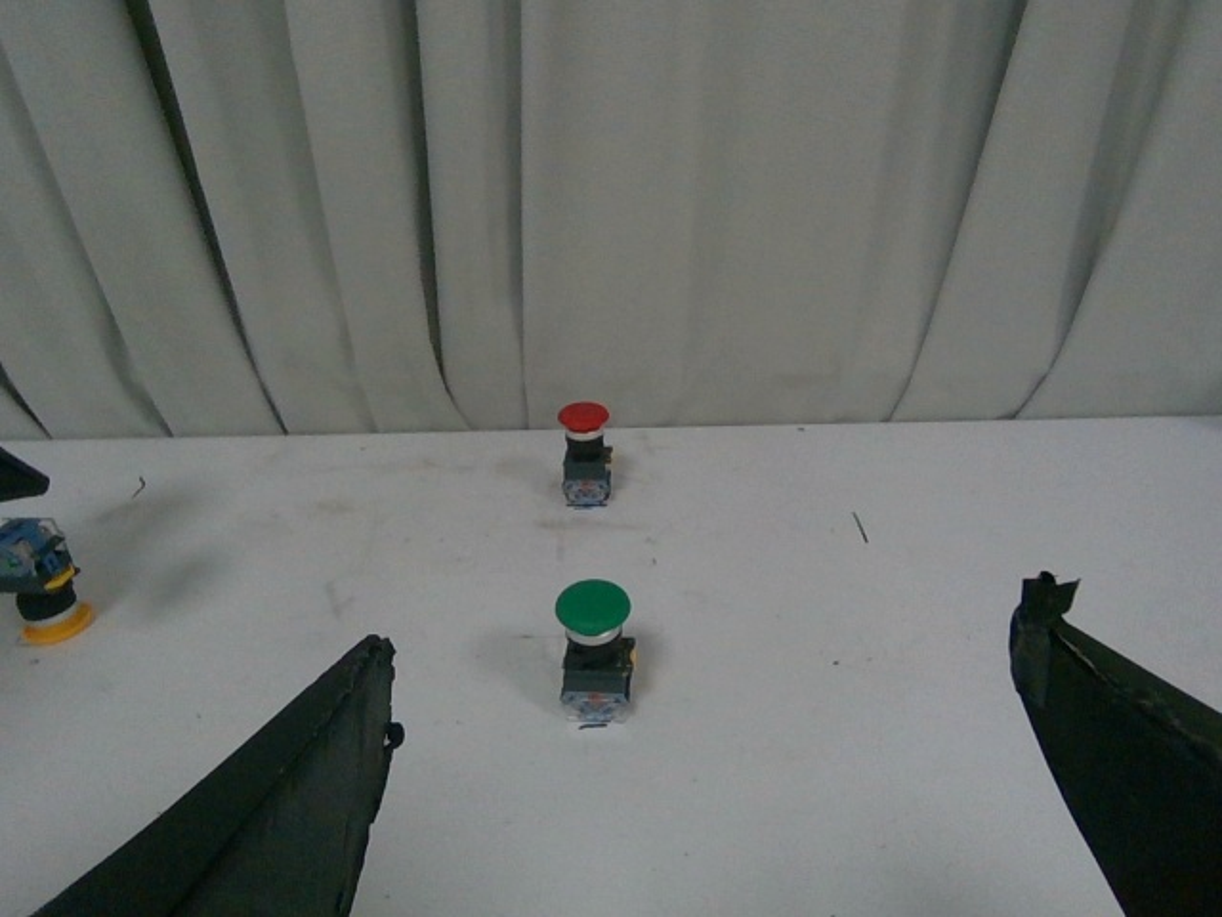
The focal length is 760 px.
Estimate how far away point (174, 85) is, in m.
0.525
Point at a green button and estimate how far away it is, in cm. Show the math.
Position in the image: (592, 606)
Opposite edges: (556, 607), (629, 607)
Size in pixels = 629 - 556 = 73 px
Actual size ≈ 3.7 cm
Depth = focal length × actual size / size in pixels = 760 × 3.7 / 73 = 38.5 cm
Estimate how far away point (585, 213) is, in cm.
58.0
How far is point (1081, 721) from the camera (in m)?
0.087
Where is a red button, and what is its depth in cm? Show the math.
Position in the image: (583, 415)
Opposite edges: (558, 417), (608, 417)
Size in pixels = 608 - 558 = 50 px
Actual size ≈ 3.7 cm
Depth = focal length × actual size / size in pixels = 760 × 3.7 / 50 = 56.2 cm
